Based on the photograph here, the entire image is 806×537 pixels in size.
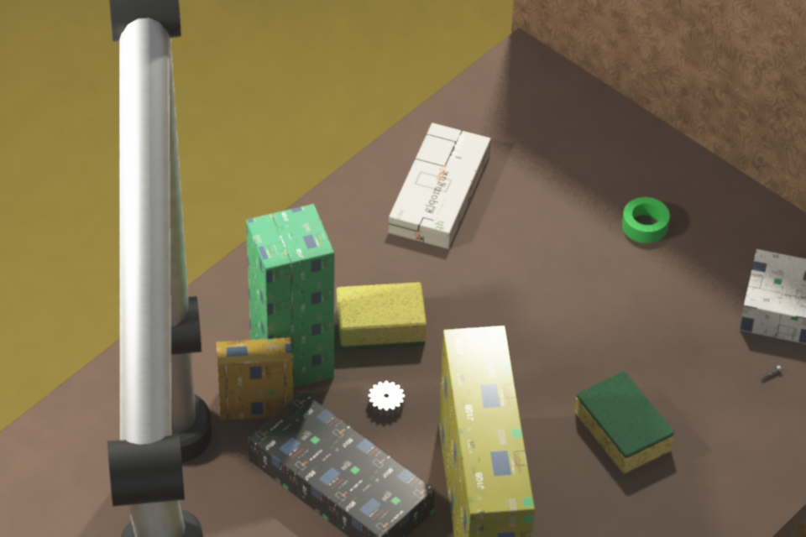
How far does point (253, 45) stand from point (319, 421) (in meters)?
1.445

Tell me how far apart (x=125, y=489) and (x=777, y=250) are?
98.1 cm

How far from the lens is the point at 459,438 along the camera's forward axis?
2.619 metres

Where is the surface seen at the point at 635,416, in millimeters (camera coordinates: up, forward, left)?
(-152, 2795, -239)

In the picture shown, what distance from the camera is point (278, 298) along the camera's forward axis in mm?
2732

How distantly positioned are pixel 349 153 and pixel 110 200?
355 millimetres

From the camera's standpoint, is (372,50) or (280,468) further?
(372,50)

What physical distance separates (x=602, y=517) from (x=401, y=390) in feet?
0.823

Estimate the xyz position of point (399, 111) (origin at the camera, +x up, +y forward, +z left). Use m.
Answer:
(0.233, 4.043, 0.006)

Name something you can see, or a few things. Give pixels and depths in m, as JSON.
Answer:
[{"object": "sponge", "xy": [624, 422], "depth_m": 2.790}]

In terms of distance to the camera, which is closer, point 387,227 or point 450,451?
point 450,451

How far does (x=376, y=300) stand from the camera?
288.1 cm

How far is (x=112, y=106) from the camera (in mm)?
4037

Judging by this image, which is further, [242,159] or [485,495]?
[242,159]

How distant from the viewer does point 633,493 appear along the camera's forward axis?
2.773 m

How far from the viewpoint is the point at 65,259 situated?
3844 millimetres

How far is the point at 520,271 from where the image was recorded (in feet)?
9.714

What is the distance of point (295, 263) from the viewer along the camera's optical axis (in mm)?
2701
